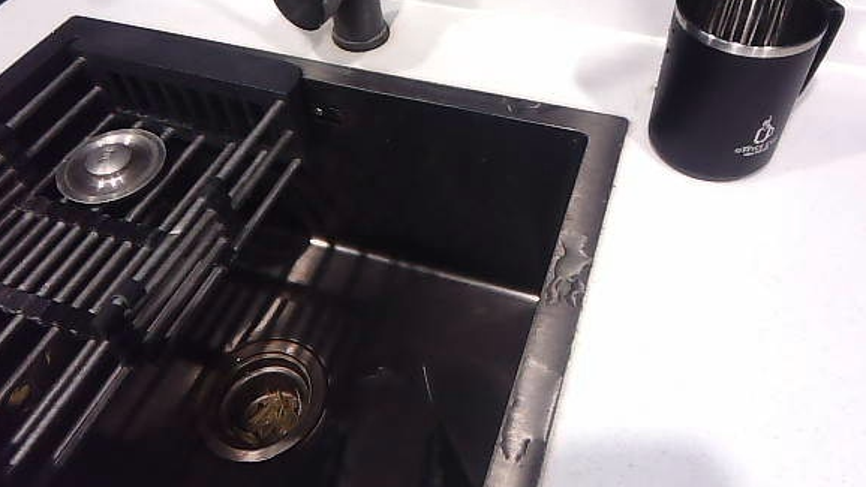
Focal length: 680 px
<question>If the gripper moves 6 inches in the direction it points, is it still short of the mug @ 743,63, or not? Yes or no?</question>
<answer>Yes</answer>
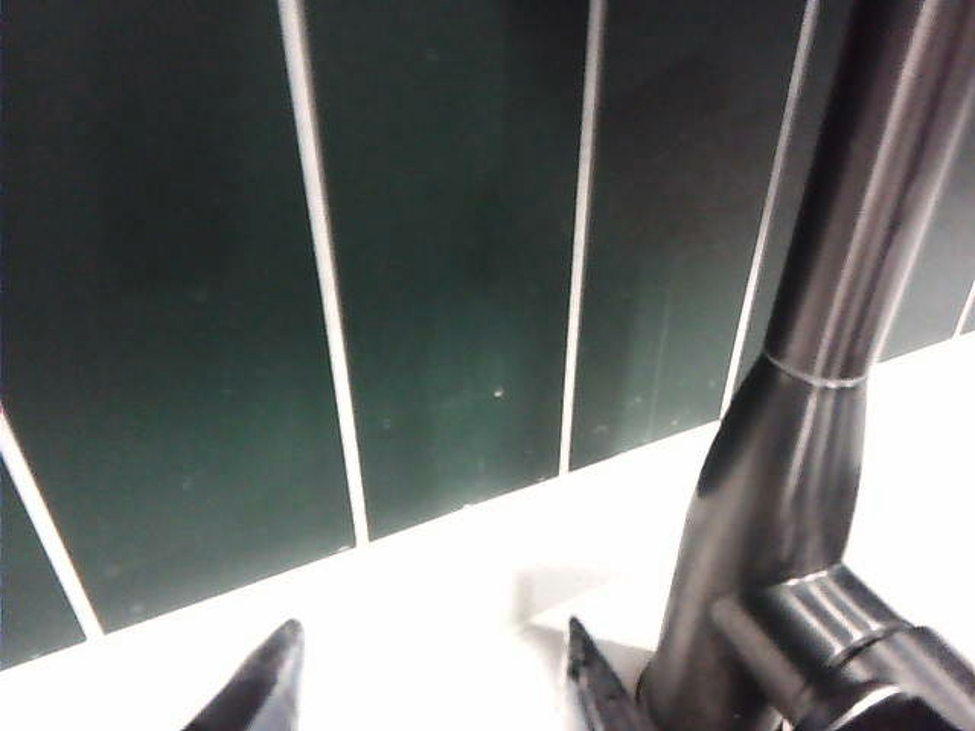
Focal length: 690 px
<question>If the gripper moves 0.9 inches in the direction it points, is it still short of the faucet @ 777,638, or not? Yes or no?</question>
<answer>Yes</answer>
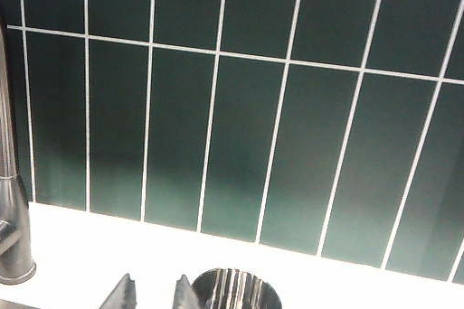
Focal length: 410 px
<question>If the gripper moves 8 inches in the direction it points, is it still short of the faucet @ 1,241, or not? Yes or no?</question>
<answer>Yes</answer>
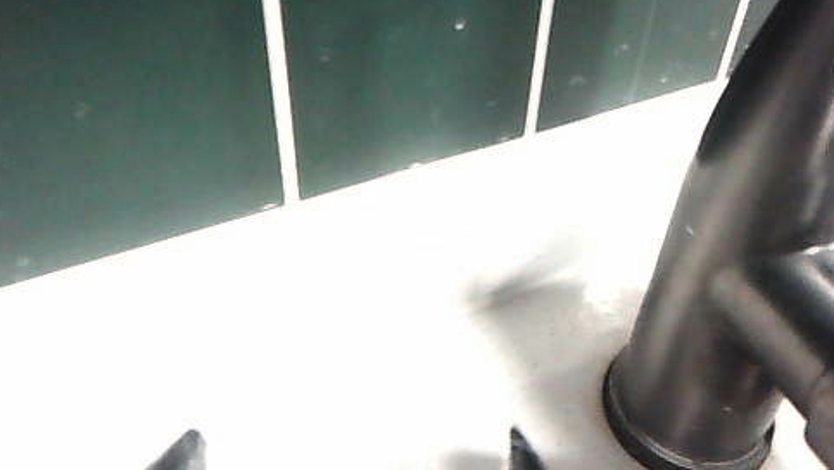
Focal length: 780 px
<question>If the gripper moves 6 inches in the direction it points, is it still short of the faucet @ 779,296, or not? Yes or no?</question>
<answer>No</answer>
